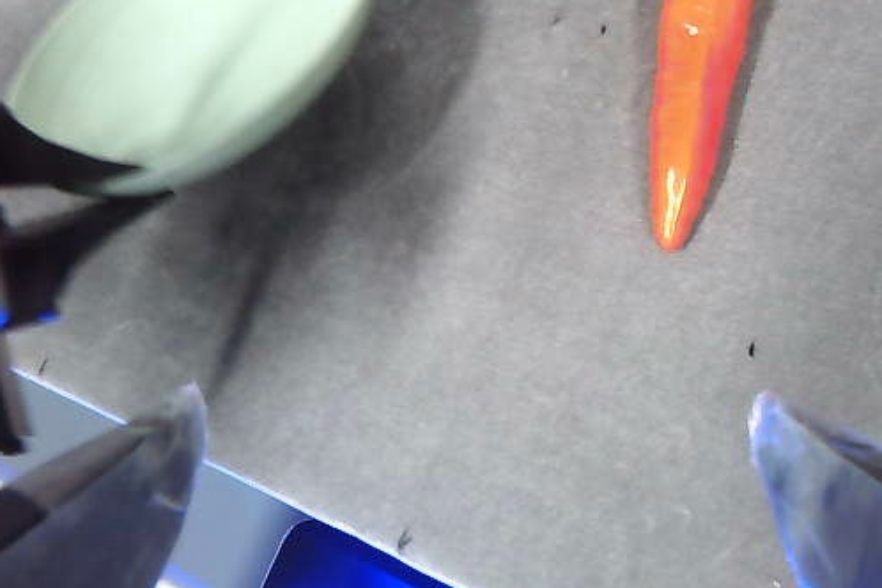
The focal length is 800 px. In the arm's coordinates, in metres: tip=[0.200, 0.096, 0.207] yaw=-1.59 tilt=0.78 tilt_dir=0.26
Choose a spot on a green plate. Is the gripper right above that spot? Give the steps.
Green plate: pixel (209, 34)
Spot straight below the gripper: (612, 509)
Offset right in the image: about -0.180 m
Offset up in the image: about 0.219 m
Image right, in the arm's axes = (cos(yaw), sin(yaw)) = (cos(-1.59), sin(-1.59)) = (-0.019, -1.000)
Image up, in the arm's axes = (-sin(yaw), cos(yaw)) = (1.000, -0.019)
Move = offset right * image right + offset up * image up = -0.180 * (-0.019, -1.000) + 0.219 * (1.000, -0.019) = (0.222, 0.176) m
Target = tip + move = (0.200, 0.096) + (0.222, 0.176) = (0.422, 0.272) m
Distance to move = sqrt(0.222^2 + 0.176^2) = 0.283 m
Lined up (within 0.02 m)? 0.283 >= 0.02, so no
